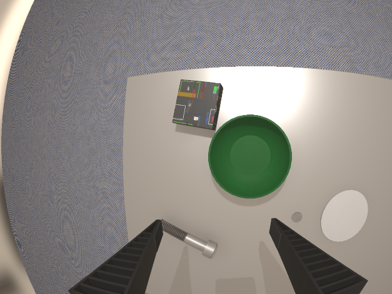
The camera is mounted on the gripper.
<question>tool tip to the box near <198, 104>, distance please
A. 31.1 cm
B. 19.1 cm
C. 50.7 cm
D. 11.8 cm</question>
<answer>B</answer>
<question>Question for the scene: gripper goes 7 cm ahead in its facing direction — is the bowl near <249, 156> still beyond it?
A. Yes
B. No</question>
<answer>A</answer>
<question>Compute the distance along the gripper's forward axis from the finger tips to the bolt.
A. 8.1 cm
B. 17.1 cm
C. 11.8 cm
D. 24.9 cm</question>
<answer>C</answer>
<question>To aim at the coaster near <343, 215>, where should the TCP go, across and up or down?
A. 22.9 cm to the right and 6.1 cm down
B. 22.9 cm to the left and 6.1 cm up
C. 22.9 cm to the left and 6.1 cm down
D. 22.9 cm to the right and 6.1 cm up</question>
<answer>A</answer>
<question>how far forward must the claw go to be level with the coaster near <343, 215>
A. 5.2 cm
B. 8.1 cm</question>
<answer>B</answer>
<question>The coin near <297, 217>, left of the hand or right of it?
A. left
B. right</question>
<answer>B</answer>
